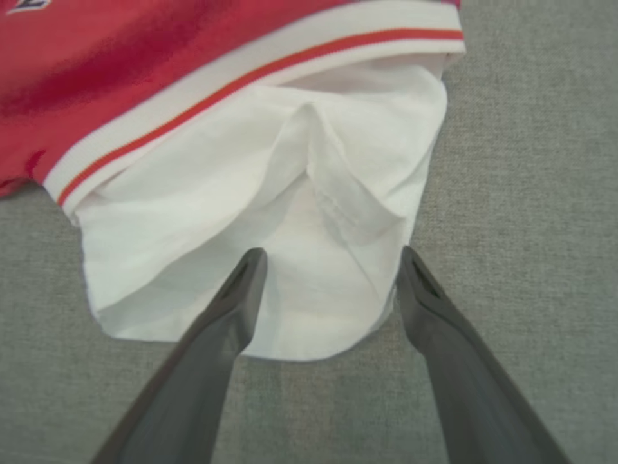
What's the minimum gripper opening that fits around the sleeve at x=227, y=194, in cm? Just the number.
12.1
